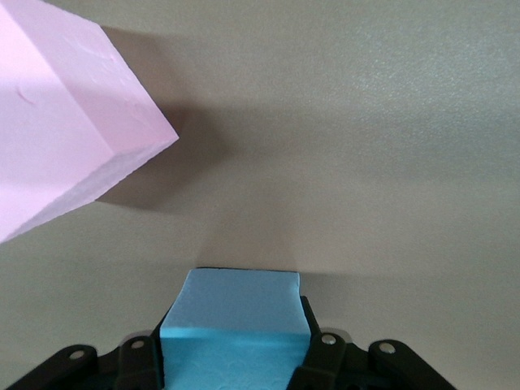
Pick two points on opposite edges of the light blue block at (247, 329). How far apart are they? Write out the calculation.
Physical size ~ 5.6 cm
Endpoints: (161, 329), (309, 329)
Size in the image = 309 - 161 = 148 px
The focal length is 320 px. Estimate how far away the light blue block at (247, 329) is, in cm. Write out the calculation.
Depth = focal length * physical size / size in the image = 320 * 5.6 / 148 = 12.1 cm
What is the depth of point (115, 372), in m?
0.102
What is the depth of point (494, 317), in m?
0.165
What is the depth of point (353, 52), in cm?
13.8
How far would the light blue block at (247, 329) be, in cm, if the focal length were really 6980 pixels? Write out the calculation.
Depth = focal length * physical size / size in the image = 6980 * 5.6 / 148 = 264.1 cm
